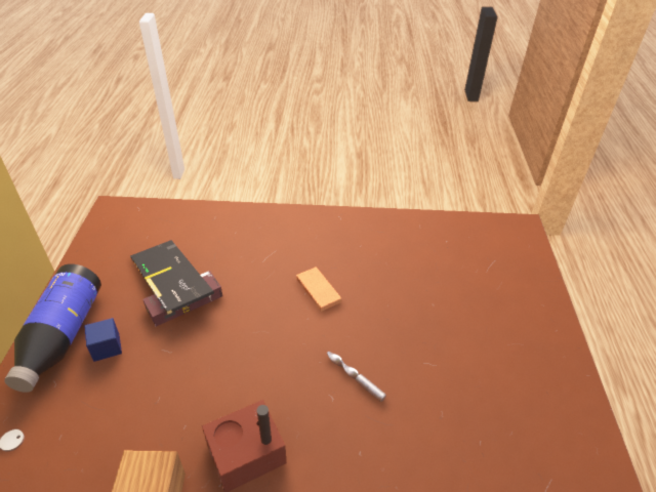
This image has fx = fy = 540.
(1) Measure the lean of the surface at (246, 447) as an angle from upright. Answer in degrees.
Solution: 90°.
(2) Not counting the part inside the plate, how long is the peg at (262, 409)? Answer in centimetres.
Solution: 6 cm.
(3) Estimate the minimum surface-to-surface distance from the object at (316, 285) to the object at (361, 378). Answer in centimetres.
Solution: 7 cm.
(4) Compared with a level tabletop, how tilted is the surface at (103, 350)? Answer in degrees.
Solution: 90°.
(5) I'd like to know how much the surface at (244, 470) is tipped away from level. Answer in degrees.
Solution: 89°.
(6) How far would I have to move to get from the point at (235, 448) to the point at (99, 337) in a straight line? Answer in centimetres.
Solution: 22 cm.
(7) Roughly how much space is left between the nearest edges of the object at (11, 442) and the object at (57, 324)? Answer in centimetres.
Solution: 4 cm.
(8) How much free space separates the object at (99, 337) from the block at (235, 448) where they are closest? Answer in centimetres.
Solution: 16 cm.
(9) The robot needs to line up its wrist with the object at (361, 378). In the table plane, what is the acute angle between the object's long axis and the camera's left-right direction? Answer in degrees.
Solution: 45°.
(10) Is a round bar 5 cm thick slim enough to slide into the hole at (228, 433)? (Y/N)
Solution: N.
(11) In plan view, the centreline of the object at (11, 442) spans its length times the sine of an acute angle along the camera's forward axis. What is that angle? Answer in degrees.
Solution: 37°.
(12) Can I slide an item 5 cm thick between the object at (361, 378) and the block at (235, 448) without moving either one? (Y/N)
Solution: Y.
